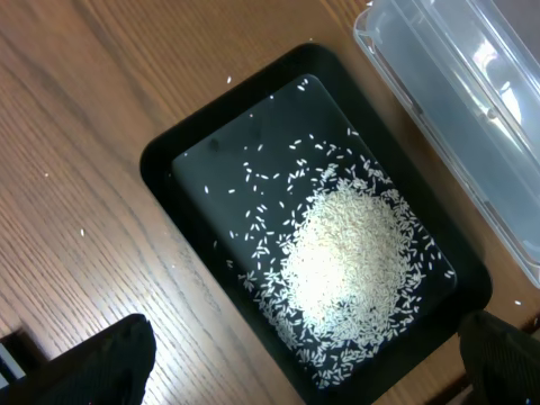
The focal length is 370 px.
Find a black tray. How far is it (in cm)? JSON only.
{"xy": [200, 158], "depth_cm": 32.3}
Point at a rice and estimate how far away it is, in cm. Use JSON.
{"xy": [342, 259], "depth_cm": 33.2}
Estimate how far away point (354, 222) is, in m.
0.336
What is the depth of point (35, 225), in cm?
30.6
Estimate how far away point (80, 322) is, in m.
0.306
